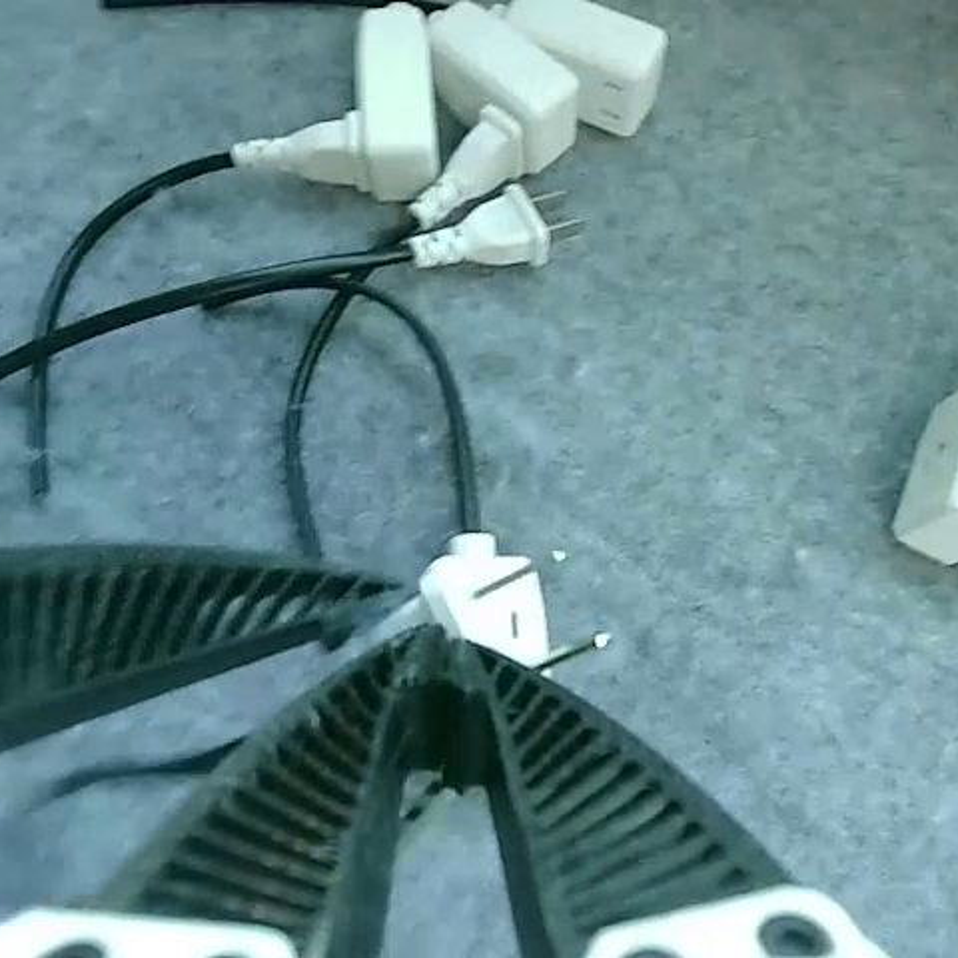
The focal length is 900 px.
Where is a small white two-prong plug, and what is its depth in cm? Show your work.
Pixel: (507, 230)
Opposite edges: (495, 198), (496, 264)
Size in pixels = sqrt((496 - 495)^2 + (264 - 198)^2) = 66 px
Real size: about 1.6 cm
Depth = focal length * real size / size in pixels = 900 * 1.6 / 66 = 21.8 cm
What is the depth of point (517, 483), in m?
0.225
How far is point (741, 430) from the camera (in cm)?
23.5
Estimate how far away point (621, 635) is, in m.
0.218
